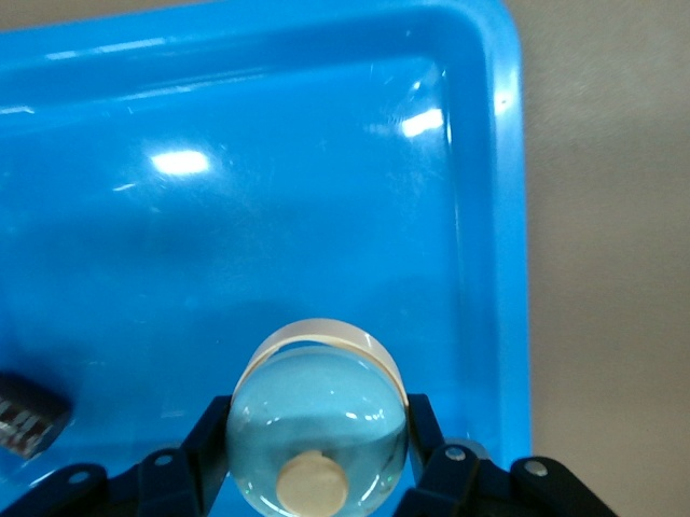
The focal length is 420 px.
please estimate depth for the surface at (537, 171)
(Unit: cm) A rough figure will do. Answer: 20 centimeters.
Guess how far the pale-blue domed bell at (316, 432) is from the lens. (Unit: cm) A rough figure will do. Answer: 12 centimeters, roughly.
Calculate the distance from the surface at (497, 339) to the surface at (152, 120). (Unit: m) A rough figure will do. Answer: approx 0.20 meters
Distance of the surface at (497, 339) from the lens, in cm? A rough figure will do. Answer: Its depth is about 19 centimeters.
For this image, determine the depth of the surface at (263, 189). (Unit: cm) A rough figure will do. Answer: The depth is 21 centimeters.
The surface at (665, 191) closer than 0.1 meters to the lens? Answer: no
